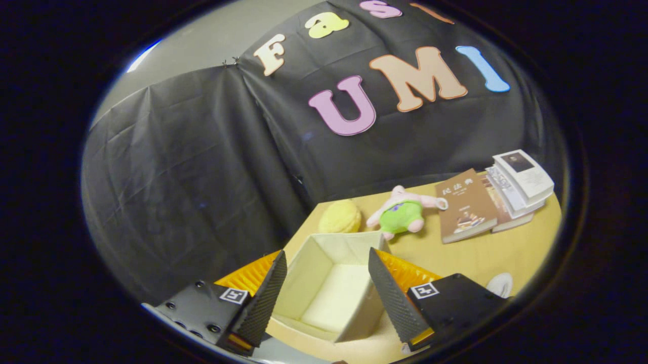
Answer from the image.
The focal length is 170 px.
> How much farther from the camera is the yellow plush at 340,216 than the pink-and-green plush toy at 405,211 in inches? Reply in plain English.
5.4 inches behind.
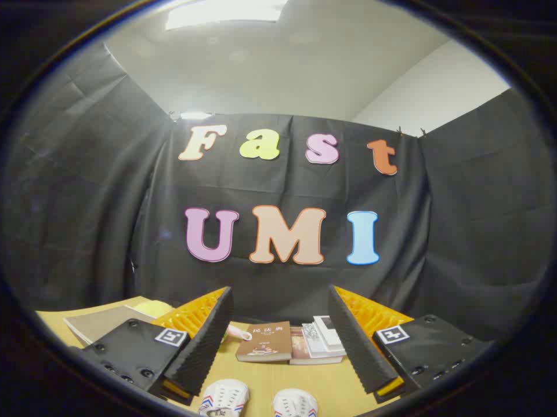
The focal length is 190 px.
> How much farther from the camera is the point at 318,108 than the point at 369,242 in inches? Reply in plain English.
63.1 inches behind.
